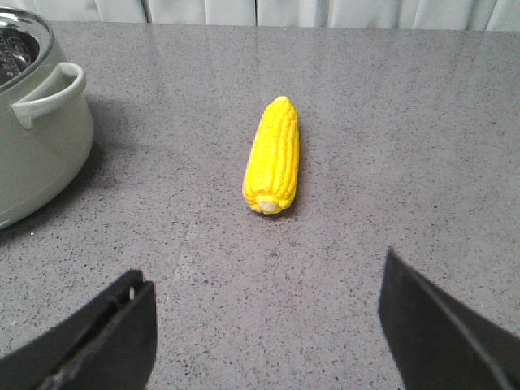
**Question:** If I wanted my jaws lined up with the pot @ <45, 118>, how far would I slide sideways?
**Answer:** Left by 18.9 centimeters.

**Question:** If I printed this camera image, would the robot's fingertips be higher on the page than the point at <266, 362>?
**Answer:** Yes.

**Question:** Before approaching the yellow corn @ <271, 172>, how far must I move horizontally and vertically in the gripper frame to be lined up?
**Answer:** Right by 0.8 centimeters and down by 4.8 centimeters.

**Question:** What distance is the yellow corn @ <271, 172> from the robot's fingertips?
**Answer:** 25.9 centimeters.

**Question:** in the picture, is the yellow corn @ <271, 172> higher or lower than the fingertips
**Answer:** Higher.

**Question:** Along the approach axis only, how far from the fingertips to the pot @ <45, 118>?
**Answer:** 24.9 centimeters.

